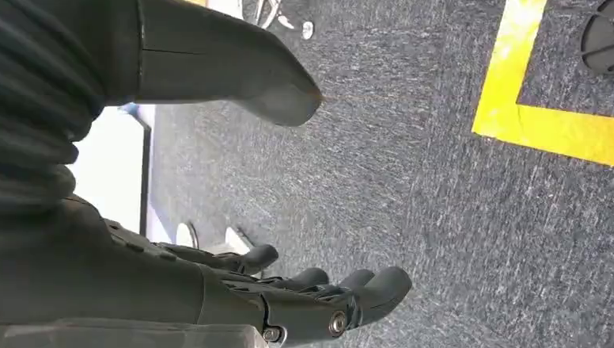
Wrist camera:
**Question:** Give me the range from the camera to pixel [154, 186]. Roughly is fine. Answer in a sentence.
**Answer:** Measured from the camera, pixel [154, 186] is 260 centimeters away.

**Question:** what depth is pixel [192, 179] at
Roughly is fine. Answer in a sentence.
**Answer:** The camera is separated from pixel [192, 179] by 184 centimeters.

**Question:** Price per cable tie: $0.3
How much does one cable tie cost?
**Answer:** One cable tie costs $0.3.

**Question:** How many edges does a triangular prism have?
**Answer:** A triangular prism has nine edges.

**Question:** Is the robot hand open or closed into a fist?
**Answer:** Open, holding nothing

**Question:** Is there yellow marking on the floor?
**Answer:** Yes, there is a yellow marking on the floor.

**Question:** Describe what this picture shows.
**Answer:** A black robotic hand reaches over a dark grey carpeted floor with a yellow L-shaped marking at the upper right.

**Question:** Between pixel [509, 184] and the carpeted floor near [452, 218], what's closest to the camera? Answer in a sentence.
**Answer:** Out of pixel [509, 184] and the carpeted floor near [452, 218], closest to the camera is pixel [509, 184].

